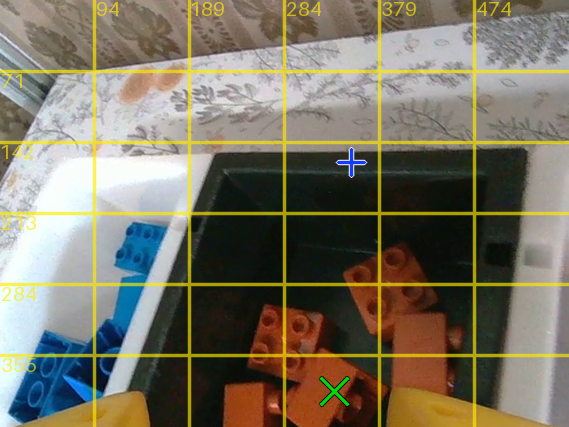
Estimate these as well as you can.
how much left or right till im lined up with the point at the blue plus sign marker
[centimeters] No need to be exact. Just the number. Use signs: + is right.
3
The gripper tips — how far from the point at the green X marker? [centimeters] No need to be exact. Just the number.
9
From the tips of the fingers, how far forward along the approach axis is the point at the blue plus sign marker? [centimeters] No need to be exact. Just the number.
9
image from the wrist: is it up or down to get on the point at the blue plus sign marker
up
